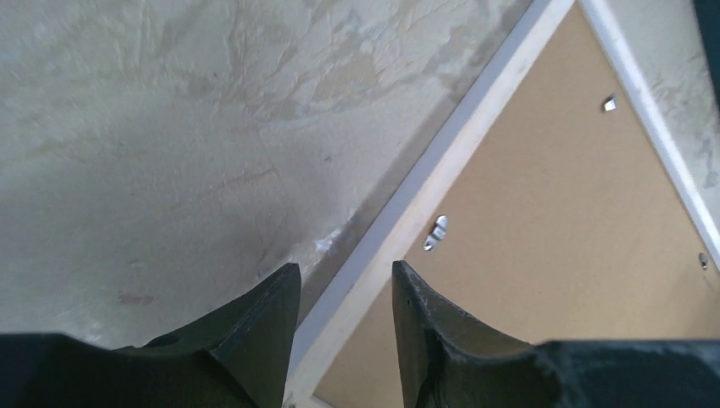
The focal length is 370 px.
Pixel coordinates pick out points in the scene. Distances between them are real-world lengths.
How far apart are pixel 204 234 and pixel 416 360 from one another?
0.370 feet

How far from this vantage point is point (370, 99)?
0.191 meters

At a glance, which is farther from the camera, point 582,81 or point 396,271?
point 582,81

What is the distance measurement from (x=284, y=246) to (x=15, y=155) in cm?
10.4

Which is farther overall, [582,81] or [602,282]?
[602,282]

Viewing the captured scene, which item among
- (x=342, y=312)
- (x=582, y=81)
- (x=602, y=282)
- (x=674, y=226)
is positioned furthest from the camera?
(x=674, y=226)

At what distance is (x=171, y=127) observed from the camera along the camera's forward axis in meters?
0.149

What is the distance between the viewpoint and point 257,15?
0.534ft

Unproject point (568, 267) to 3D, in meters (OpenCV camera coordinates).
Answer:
(0.156, 0.046, 0.279)

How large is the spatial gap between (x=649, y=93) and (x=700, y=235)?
0.179 meters

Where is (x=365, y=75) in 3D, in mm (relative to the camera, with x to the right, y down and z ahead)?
(0, -69, 190)

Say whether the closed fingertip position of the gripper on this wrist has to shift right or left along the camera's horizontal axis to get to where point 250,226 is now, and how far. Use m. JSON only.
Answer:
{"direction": "left", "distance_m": 0.045}

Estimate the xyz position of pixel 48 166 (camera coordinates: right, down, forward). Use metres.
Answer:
(-0.115, -0.015, 0.131)

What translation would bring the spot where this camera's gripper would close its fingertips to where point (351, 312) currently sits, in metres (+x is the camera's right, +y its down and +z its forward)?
(0.001, 0.030, 0.045)

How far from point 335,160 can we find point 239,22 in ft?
0.245

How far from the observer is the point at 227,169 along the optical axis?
16.1 cm

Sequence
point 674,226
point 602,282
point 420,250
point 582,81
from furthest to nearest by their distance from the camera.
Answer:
point 674,226, point 602,282, point 582,81, point 420,250

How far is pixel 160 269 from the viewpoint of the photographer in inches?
5.92

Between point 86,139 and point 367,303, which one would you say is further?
point 367,303

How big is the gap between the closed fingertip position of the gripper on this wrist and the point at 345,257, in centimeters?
4.2

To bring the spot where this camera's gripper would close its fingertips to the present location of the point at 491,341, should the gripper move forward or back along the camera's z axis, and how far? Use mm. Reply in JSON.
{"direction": "back", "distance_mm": 77}

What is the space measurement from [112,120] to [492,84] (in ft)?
0.633

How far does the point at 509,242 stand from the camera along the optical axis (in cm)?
24.5

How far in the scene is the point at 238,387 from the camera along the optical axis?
7.0 centimetres

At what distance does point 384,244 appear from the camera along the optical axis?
0.657ft

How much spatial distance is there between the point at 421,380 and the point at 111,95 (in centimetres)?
14.9

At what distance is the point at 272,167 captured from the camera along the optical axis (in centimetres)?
17.0
